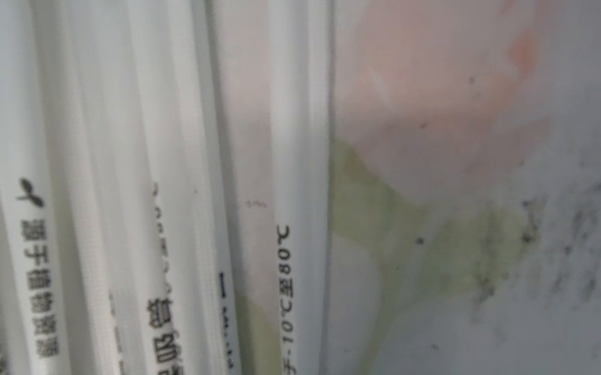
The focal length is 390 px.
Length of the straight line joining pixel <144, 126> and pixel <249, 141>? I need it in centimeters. It's about 2.1 centimeters.
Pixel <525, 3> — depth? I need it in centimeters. That's 8.3 centimeters.
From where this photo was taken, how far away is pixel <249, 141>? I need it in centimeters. It's about 8.3 centimeters away.
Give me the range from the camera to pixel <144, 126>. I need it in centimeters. I'd say 7.9 centimeters.
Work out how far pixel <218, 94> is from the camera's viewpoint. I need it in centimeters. Close to 8.2 centimeters.
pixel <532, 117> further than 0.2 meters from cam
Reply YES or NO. NO
